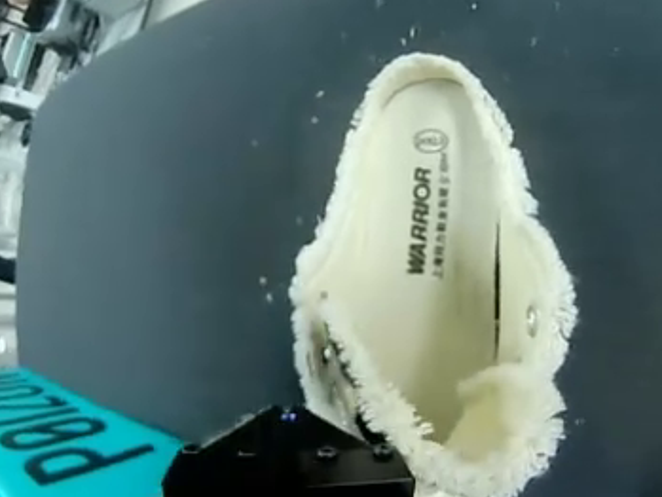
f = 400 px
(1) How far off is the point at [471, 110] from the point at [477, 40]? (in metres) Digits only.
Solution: 0.078
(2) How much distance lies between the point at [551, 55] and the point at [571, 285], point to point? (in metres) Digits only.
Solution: 0.128
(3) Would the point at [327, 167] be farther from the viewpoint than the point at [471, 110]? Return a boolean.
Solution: true
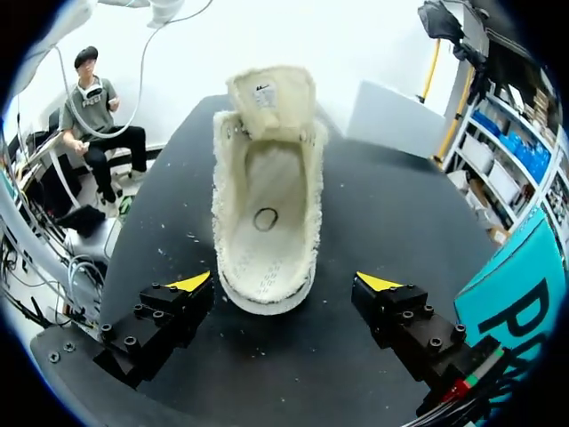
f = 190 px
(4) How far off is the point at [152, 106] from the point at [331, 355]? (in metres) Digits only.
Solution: 1.968
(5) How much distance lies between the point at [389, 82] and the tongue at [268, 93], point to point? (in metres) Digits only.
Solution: 1.806
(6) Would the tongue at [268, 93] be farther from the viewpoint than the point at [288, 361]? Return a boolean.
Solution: true
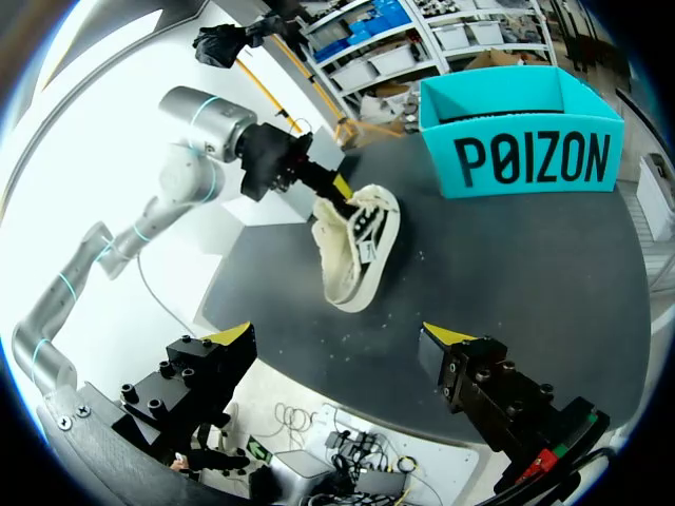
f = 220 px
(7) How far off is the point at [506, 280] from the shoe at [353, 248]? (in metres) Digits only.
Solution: 0.238
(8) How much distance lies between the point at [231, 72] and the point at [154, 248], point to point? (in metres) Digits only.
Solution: 1.680
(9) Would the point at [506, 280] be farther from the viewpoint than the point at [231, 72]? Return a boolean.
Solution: false
